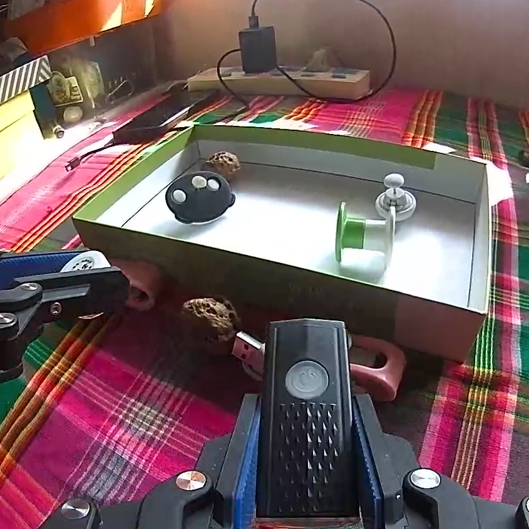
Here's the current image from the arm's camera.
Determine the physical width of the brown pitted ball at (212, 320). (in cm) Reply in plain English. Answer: The real-world width of the brown pitted ball at (212, 320) is close to 2.4 centimetres.
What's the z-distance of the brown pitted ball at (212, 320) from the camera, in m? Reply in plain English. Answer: Along the camera's viewing axis, the brown pitted ball at (212, 320) is 0.165 metres out.
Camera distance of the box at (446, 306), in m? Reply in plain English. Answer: In camera coordinates, the box at (446, 306) has a depth of 0.148 metres.
